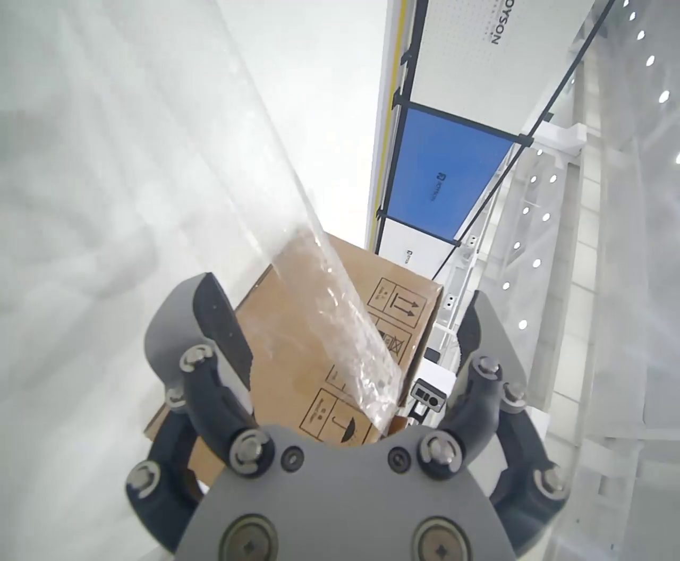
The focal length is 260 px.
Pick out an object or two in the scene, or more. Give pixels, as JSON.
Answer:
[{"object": "box", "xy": [330, 351]}]

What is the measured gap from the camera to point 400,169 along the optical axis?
106.64 inches

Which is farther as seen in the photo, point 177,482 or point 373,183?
point 373,183

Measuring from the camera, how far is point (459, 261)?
5.683 meters

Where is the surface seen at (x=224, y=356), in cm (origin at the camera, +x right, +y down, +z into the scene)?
(-4.0, 2.5, 8.2)

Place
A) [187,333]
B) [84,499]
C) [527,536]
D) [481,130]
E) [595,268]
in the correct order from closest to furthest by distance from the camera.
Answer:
[527,536] < [187,333] < [84,499] < [481,130] < [595,268]

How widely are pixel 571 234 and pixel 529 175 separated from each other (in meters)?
1.493

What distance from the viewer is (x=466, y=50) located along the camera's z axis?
1629mm

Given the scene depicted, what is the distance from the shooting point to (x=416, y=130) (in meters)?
2.286

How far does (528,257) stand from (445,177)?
3.900 metres

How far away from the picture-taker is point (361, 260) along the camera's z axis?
0.257 meters

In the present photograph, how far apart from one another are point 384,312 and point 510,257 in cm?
621.6

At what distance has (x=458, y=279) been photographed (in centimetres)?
590.8

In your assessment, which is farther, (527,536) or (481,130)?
(481,130)

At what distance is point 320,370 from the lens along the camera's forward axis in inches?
8.19

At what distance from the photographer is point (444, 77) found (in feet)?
6.016

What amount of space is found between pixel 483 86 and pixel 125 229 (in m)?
2.403

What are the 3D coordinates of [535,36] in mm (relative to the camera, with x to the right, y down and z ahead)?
(1146, -1491, 1379)
